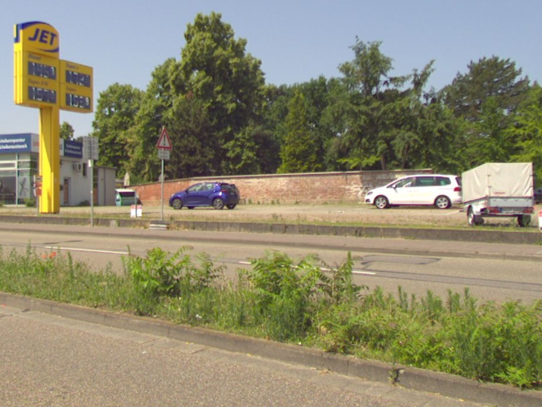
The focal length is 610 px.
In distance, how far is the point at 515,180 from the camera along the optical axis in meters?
16.7

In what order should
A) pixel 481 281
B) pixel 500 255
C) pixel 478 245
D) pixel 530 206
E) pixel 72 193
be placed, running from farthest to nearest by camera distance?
1. pixel 72 193
2. pixel 530 206
3. pixel 478 245
4. pixel 500 255
5. pixel 481 281

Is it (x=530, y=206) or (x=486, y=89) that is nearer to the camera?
(x=530, y=206)

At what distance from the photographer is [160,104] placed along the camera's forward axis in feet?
234

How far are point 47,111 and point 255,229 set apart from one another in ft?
38.9

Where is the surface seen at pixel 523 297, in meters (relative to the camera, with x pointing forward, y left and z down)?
(8.42, -3.26, 1.18)

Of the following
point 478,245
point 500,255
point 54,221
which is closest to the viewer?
point 500,255

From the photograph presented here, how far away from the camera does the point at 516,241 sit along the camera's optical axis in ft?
50.5

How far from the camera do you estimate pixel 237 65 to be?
58.2 m

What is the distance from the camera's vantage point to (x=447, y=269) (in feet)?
37.1

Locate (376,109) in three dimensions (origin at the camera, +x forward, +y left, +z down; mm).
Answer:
(41276, -6881, -6074)

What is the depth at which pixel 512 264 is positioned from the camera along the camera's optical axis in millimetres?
12398

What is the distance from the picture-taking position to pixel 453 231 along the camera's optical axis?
1607cm

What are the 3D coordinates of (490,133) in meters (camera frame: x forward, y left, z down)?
(72.08, -24.52, -7.74)

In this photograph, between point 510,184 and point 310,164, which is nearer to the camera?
point 510,184

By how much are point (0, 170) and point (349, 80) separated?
23.8 meters

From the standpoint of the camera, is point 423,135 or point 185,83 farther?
point 185,83

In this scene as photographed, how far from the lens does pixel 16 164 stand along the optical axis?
3809cm

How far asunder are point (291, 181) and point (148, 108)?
32335 millimetres

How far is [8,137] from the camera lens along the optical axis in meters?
38.1

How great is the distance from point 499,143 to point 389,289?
66.7 metres

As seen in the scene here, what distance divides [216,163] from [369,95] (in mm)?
23166

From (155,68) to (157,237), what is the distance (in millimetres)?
59502
